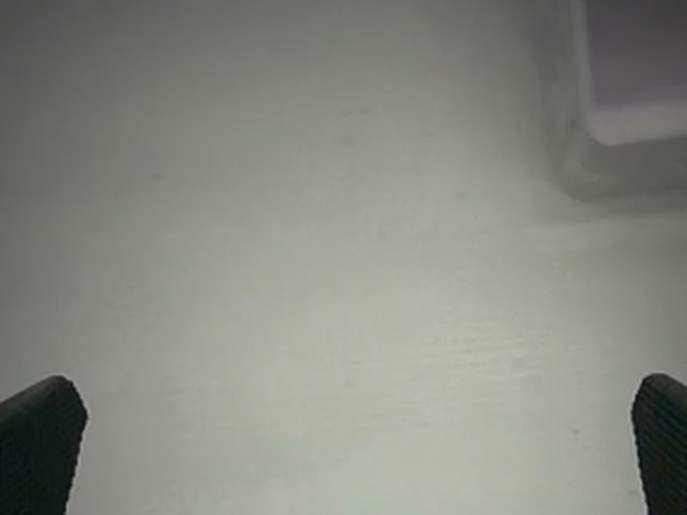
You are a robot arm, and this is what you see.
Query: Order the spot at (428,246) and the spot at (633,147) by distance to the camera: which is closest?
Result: the spot at (633,147)
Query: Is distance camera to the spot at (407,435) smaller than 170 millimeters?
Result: nope
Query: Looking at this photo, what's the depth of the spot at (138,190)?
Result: Somewhere near 410 millimeters.
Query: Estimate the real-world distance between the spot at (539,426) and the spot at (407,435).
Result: Approximately 54 millimeters.
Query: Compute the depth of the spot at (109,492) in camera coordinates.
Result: That's 378 millimeters.
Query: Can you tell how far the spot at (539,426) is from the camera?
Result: Roughly 370 millimeters.
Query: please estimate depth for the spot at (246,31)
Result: Close to 425 millimeters.
